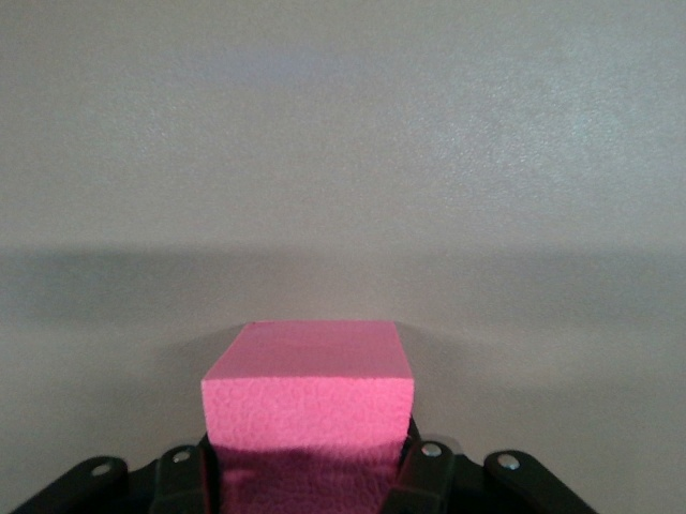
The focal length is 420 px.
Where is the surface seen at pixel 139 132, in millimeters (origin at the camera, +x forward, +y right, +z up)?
(159, -79, 49)

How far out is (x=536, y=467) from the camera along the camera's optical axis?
4.05 inches

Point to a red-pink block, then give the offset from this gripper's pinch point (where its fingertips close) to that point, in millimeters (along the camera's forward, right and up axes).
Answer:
(309, 395), offset (-48, 1, 22)

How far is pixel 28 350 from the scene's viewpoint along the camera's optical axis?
0.17 meters

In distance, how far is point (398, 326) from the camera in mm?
171

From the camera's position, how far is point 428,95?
0.519 ft

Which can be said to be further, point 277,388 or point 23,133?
point 23,133

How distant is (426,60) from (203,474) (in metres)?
0.16

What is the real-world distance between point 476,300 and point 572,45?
0.343ft

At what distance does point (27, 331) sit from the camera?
170mm

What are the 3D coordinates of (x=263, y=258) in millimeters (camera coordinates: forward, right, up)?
(166, -33, 0)

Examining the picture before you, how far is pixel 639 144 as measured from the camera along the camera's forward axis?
162 millimetres

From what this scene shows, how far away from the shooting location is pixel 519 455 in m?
0.11

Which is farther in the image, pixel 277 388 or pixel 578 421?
pixel 578 421

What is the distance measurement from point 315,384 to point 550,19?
157 millimetres

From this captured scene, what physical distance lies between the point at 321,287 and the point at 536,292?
88 millimetres

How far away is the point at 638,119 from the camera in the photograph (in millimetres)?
160
